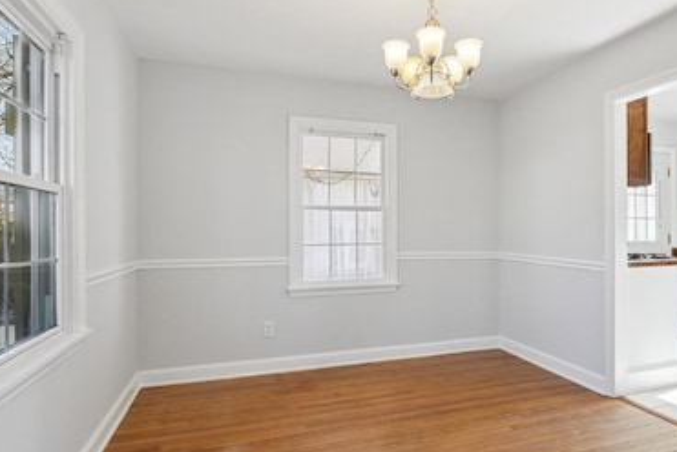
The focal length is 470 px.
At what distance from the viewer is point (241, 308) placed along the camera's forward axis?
13.3 feet

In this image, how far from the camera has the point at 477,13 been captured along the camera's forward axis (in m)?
2.80

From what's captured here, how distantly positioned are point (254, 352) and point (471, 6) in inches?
121

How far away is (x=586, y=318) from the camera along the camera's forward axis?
337 cm

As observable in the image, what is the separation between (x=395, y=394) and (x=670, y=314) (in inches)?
89.0

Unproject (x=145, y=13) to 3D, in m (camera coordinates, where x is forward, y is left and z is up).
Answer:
(3.13, 1.14, 1.30)

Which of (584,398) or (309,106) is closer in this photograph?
(584,398)

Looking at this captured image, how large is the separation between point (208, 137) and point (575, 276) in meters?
3.13

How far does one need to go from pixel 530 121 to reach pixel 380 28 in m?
1.80

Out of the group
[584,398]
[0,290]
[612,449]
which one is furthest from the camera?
[584,398]

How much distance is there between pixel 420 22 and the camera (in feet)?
9.77

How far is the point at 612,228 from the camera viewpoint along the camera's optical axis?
3086 mm

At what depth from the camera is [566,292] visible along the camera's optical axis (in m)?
3.59

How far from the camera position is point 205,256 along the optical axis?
13.1 ft

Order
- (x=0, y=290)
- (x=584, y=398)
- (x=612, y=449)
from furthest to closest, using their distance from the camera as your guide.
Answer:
(x=584, y=398)
(x=612, y=449)
(x=0, y=290)

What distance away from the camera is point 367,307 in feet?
14.0

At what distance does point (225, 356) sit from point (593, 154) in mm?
3291

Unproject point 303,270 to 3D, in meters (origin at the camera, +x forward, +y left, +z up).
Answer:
(4.18, 0.26, -0.39)

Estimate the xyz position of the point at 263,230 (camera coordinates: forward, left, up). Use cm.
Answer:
(411, 59, -4)

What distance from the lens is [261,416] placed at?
10.2 feet

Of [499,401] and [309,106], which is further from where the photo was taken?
[309,106]

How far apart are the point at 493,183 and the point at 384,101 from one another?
4.47 ft

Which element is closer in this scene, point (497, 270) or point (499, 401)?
point (499, 401)
